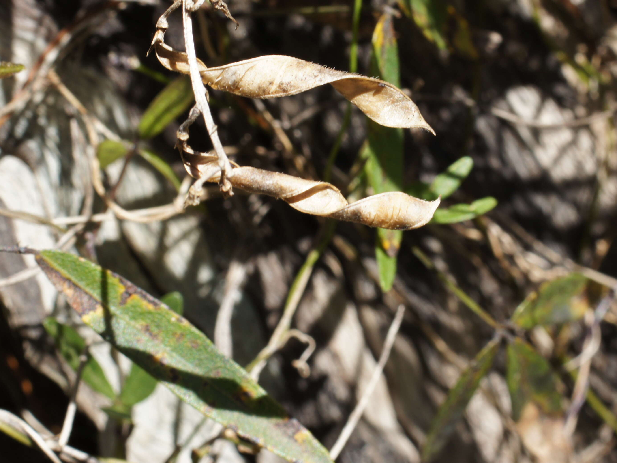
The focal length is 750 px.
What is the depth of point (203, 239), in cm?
14.4
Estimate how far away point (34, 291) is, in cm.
12.8
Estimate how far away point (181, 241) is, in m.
0.141
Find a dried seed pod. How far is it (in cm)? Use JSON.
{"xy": [300, 81], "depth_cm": 7.7}
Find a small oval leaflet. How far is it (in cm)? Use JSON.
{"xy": [180, 359], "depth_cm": 10.2}
